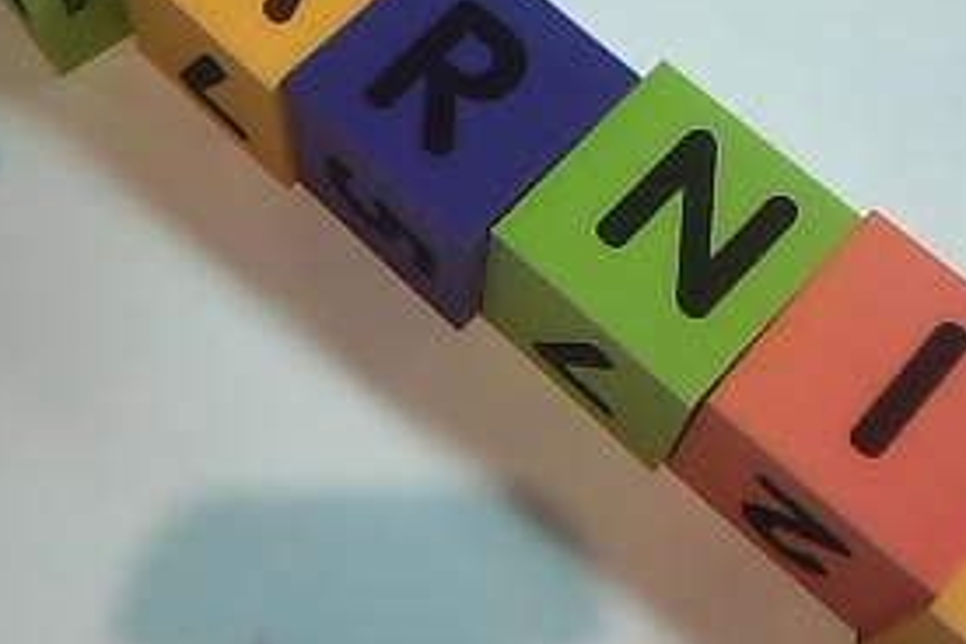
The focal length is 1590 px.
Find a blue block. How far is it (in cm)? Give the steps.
Location: (456, 89)
Endpoints: (340, 28), (531, 187)
Span in pixels = sqrt((531 - 340)**2 + (187 - 28)**2) = 249 px
Real span ~ 5.0 cm
Depth = focal length * real span / span in pixels = 1590 * 5.0 / 249 = 31.9 cm
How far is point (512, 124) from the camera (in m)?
0.307
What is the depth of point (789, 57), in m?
0.372
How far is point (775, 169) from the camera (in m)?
0.305
